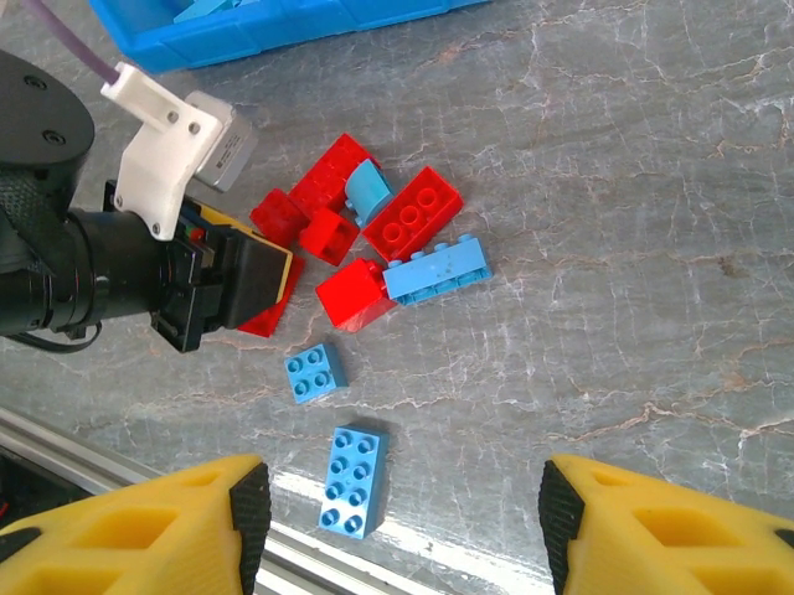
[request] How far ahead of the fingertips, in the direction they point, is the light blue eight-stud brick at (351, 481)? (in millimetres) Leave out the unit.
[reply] 154
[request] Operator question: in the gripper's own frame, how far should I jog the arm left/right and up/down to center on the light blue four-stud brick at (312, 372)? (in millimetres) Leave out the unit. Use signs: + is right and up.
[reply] -61, -118
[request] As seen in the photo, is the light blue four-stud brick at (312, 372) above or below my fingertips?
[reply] above
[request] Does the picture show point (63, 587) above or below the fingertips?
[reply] below
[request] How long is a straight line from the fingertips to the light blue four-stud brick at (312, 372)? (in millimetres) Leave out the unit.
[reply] 241
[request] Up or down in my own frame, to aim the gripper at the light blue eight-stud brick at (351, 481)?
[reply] down
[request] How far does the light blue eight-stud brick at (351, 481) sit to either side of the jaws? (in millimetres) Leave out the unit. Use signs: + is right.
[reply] -32
